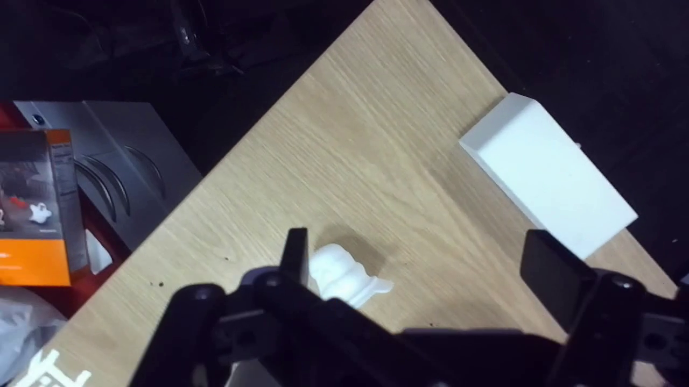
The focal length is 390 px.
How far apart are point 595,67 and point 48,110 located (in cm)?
133.8

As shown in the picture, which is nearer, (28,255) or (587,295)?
(587,295)

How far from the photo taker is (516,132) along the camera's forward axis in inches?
15.51

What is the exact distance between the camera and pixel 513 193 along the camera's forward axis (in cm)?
41.1

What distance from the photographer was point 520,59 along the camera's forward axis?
1.116m

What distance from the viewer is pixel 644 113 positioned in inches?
45.07

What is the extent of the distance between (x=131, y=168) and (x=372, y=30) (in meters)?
0.680

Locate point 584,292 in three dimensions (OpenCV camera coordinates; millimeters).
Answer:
(74, 30, 122)

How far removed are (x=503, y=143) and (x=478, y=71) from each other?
9.9 centimetres

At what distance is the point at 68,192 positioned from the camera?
0.648 metres

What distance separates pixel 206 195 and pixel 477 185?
0.325 m

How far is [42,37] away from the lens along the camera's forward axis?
0.466 meters

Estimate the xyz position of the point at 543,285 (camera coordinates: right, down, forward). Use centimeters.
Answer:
(7.3, 3.3, 14.5)

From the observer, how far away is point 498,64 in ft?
3.672

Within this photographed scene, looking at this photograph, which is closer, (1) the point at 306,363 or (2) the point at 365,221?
(1) the point at 306,363

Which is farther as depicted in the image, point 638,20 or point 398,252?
point 638,20

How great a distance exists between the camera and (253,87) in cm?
117.2

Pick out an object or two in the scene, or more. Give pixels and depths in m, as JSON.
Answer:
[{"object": "table", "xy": [377, 160], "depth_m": 0.467}, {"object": "white box", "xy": [555, 180], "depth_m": 0.403}]
